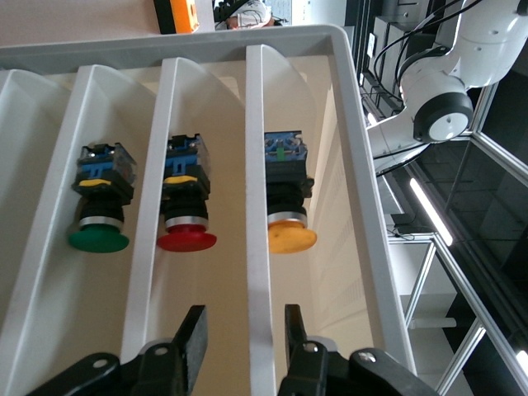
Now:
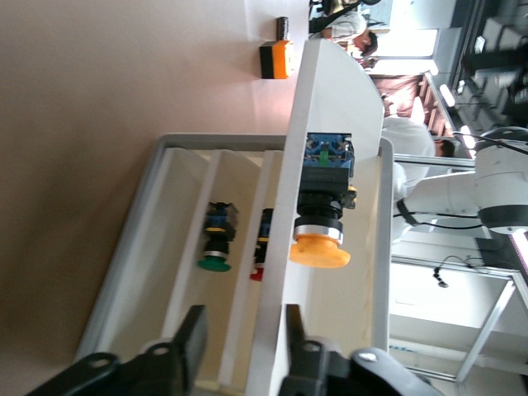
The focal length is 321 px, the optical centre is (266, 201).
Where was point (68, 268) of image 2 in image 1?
out of view
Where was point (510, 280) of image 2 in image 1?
[431, 243]
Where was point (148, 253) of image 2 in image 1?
out of view
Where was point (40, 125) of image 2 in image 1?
out of view
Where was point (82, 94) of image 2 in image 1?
out of view
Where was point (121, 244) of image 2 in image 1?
out of view
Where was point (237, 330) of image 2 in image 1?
[142, 335]
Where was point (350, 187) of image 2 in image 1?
moved
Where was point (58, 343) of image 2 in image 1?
out of view
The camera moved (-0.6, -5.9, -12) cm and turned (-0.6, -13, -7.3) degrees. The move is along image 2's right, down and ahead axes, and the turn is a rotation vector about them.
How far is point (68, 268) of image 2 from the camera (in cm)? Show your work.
Same point in image 1: out of view, so can't triangulate
Depth ≈ 30.3 cm
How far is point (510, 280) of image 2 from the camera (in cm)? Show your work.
Same point in image 1: (431, 243)
Lens distortion: small
Without the rotation = (431, 243) rotated by (0.6, 13, 7.3) degrees = (528, 275)
Disparity in x = 528 - 510 = 18 px
Pixels from centre = 528 - 266 = 262 px
Depth = (focal length * move right - pixels from centre * move ahead) / disparity = (321 * (-0.6) - 262 * (-12)) / 18 = (-192.6 - (-3144)) / 18 = 2951.4 / 18 = 164.0 cm
